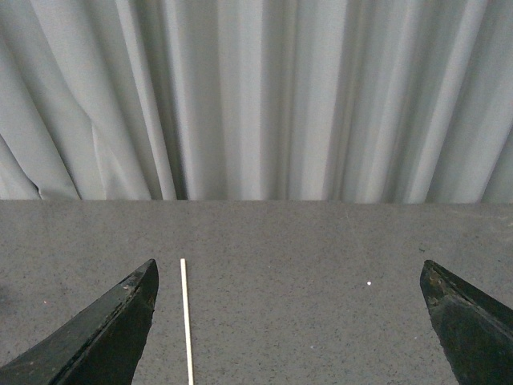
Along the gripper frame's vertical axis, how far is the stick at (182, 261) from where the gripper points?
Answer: down: 28.0 centimetres
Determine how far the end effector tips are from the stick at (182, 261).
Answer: 44.4 centimetres
